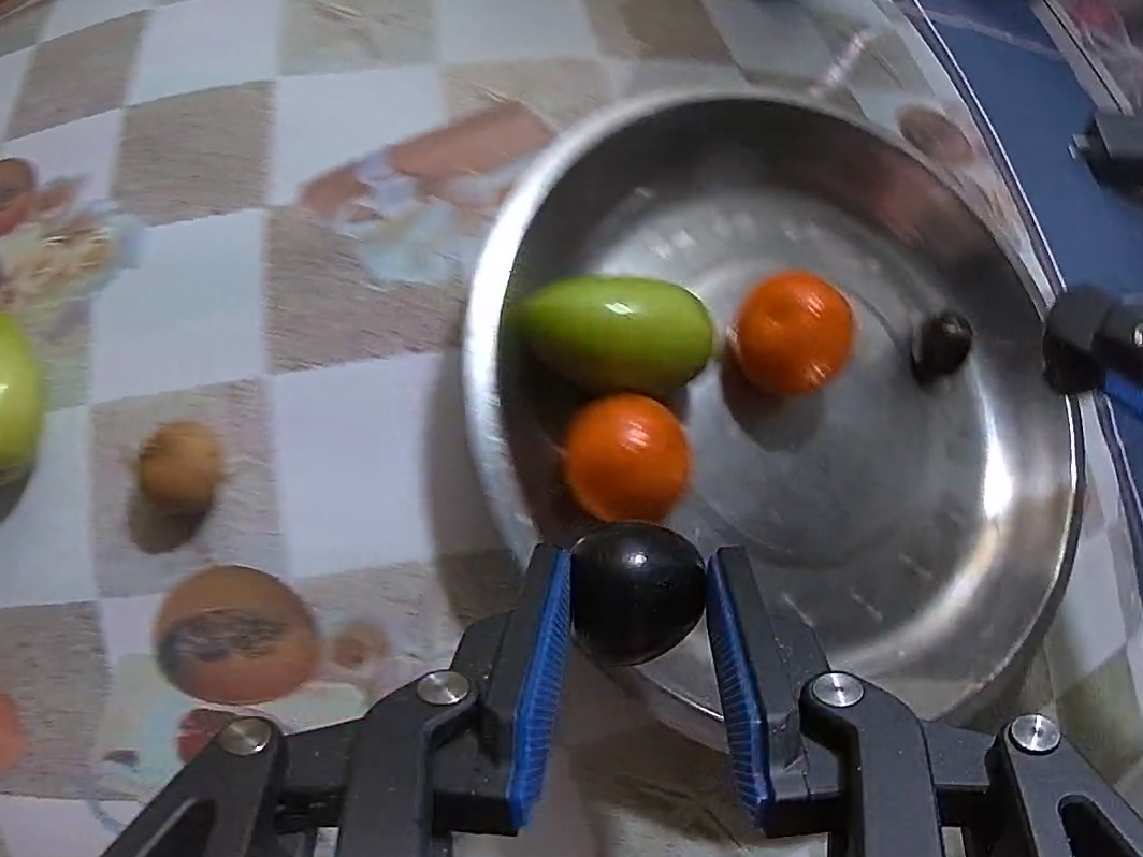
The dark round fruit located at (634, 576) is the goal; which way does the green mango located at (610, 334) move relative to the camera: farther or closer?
closer
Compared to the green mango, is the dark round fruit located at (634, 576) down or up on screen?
down
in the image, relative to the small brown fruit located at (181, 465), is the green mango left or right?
right
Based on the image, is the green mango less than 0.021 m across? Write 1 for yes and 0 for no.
0
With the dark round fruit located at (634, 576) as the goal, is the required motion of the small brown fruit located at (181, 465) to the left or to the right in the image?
right
